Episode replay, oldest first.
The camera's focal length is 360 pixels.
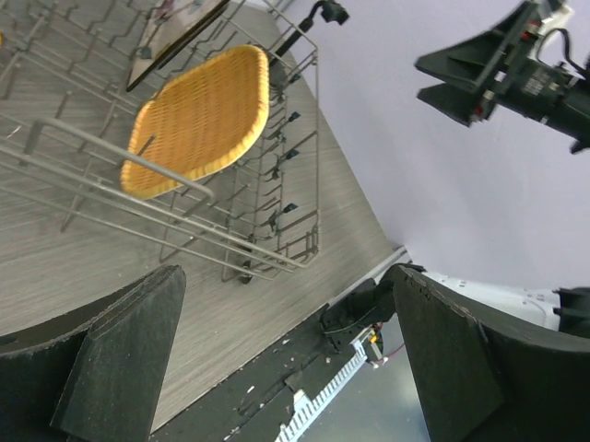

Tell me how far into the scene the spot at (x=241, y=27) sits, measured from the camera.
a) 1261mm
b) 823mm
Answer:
b) 823mm
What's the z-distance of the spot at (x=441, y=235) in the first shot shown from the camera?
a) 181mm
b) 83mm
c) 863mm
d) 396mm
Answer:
c) 863mm
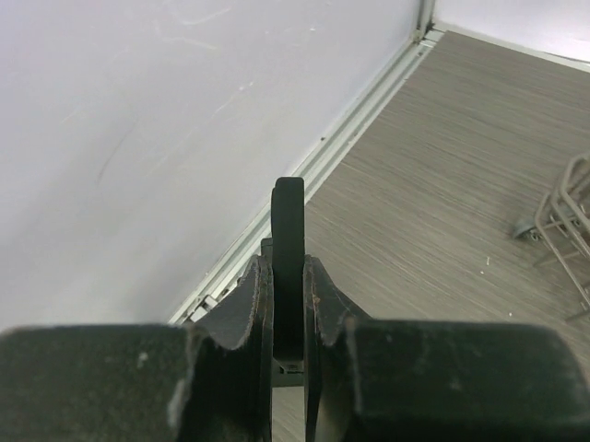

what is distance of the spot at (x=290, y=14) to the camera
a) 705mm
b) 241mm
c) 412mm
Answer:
c) 412mm
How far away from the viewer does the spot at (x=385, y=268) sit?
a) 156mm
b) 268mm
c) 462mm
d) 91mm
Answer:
c) 462mm
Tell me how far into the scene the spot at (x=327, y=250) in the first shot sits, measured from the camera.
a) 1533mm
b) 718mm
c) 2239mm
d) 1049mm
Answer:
b) 718mm
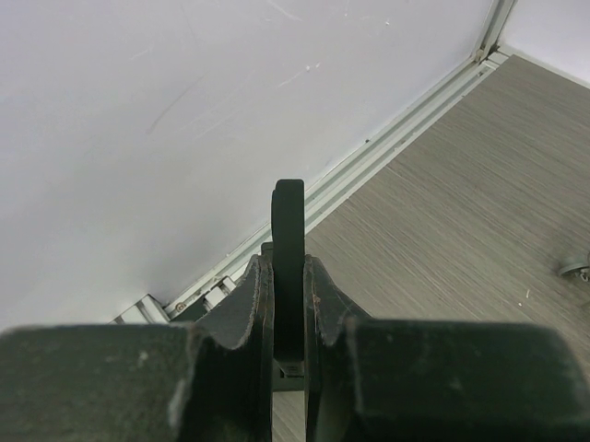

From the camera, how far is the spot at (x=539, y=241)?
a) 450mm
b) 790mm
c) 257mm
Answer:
a) 450mm
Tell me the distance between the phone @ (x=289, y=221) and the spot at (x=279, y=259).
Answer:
15mm
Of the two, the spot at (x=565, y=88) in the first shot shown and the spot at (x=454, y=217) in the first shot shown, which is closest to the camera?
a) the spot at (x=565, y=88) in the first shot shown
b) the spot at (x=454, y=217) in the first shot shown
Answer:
a) the spot at (x=565, y=88) in the first shot shown
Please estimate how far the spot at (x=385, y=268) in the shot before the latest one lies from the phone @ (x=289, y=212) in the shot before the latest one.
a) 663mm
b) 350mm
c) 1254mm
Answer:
b) 350mm
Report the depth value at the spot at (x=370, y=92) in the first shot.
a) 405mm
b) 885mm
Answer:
b) 885mm
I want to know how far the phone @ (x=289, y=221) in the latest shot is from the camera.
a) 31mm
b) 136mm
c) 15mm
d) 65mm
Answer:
b) 136mm
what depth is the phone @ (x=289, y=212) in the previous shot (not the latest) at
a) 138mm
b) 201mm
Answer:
a) 138mm
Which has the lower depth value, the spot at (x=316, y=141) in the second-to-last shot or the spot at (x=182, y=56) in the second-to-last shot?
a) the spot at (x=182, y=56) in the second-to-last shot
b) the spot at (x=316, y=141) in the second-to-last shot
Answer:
a) the spot at (x=182, y=56) in the second-to-last shot
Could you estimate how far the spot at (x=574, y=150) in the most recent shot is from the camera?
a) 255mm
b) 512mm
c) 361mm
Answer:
b) 512mm
